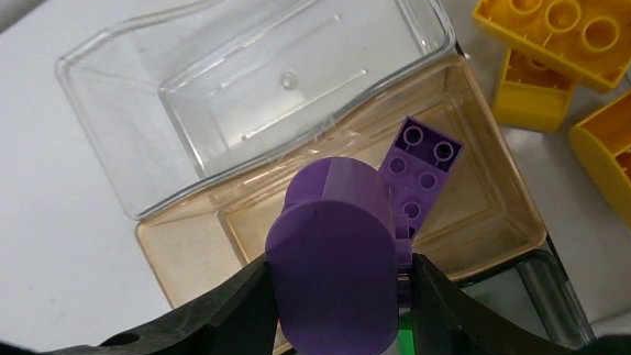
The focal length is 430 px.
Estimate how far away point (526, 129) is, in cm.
21.7
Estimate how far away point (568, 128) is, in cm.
21.6
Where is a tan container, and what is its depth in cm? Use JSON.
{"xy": [482, 222], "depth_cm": 23.0}
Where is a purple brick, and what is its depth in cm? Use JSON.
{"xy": [416, 166], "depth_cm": 21.1}
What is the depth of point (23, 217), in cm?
28.1
